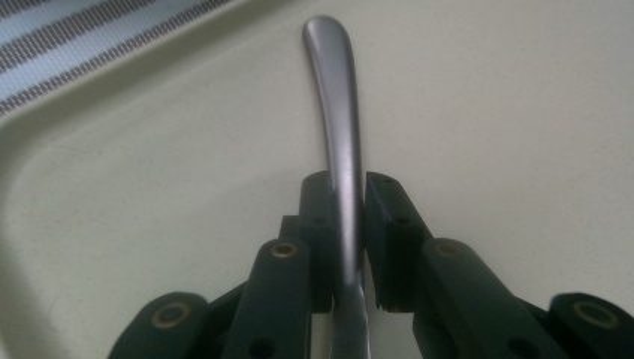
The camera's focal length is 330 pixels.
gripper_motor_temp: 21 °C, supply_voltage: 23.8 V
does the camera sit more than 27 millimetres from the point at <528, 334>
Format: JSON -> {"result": true}
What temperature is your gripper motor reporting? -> 21 °C
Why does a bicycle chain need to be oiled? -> Oil reduces friction and wear between the links and helps prevent rust.
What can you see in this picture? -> A slim, silver-coloured metal handle lies between two dark gripper fingers over a cream surface with a raised rim, with striped material in the top left corner.
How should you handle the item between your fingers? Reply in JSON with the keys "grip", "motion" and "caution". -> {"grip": "close both fingers evenly on its sides", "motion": "lift slowly and keep it steady", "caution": "the smooth metal may slip or twist, and the hidden end could be sharp"}
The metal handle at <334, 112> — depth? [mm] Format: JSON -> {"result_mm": 100}
